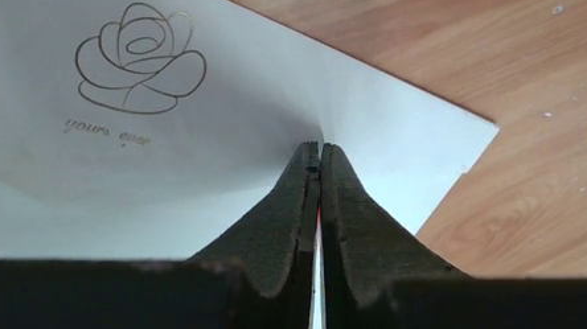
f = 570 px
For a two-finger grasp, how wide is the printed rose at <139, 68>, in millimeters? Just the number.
26
